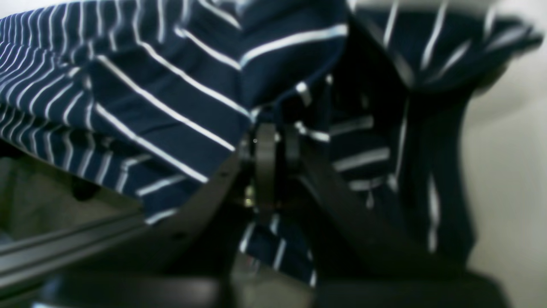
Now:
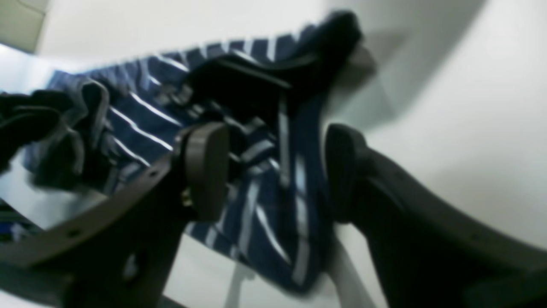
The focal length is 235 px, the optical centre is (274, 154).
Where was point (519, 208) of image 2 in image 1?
[543, 141]
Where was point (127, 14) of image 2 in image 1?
out of view
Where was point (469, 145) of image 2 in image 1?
[517, 74]
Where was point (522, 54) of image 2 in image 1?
out of view
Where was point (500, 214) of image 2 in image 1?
[524, 145]
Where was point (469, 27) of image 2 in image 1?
out of view
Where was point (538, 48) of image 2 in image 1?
out of view
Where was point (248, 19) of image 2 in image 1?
out of view
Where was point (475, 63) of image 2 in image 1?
out of view
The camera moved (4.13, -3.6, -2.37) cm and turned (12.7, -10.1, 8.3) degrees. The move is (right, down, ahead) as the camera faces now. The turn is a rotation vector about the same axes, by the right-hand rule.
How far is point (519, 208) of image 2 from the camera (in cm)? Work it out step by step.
In image 1: (543, 141)
Lens distortion: too large to triangulate
Depth by eye ≈ 13.1 cm
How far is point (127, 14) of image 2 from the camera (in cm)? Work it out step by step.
In image 1: out of view, so can't triangulate
Depth by eye ≈ 33.2 cm
